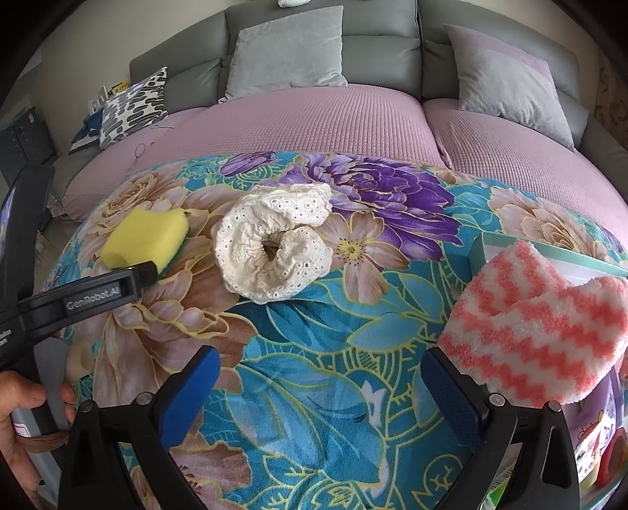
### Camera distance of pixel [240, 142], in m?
I'd estimate 0.345 meters.

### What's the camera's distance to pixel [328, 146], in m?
0.306 meters or so.

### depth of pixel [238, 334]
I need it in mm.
Somewhere near 152 millimeters.

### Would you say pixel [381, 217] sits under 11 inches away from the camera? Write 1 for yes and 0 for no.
1

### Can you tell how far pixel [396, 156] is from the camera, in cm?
29.6 centimeters or so.

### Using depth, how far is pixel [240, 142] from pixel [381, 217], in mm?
Roughly 293 millimeters in a straight line.

